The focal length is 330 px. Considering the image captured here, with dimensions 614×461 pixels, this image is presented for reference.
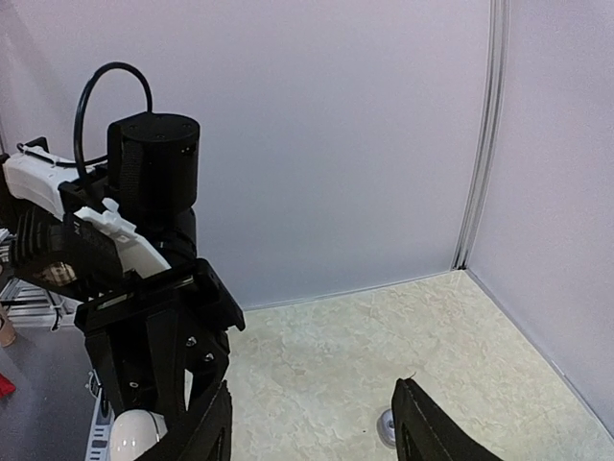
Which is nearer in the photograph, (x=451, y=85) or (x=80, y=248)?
(x=80, y=248)

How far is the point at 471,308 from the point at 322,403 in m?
0.394

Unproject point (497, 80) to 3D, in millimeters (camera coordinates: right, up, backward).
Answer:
(406, 320, -573)

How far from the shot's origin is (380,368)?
0.533 m

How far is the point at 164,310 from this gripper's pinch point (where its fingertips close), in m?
0.099

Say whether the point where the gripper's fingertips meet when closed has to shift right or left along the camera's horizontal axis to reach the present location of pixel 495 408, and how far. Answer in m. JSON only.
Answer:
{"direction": "right", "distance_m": 0.312}

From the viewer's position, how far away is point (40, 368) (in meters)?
0.474

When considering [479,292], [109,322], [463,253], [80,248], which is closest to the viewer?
[80,248]

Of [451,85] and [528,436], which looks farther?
[451,85]

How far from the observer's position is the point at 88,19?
381 millimetres

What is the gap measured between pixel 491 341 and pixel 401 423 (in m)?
0.610

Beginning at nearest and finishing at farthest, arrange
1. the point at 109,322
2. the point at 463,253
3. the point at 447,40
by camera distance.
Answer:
the point at 109,322 → the point at 447,40 → the point at 463,253

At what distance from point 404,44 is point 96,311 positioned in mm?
615

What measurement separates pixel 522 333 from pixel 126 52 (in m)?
0.926

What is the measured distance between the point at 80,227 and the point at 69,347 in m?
0.642

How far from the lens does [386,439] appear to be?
402 mm

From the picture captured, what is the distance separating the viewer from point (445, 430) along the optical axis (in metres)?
0.061

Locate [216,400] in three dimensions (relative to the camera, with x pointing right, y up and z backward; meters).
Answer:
(-0.025, -0.047, -0.079)

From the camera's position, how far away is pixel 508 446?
36.5 centimetres

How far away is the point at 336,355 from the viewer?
562mm

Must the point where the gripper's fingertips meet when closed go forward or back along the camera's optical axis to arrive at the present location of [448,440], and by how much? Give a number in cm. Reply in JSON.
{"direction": "back", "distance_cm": 3.6}

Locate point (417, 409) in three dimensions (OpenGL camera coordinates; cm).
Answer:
(2.8, -4.6, -7.1)

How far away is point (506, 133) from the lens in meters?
0.597

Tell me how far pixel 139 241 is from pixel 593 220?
628mm

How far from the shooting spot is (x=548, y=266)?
1.712ft

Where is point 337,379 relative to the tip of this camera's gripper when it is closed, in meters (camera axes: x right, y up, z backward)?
(0.048, -0.202, -0.422)

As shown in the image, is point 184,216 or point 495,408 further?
point 495,408
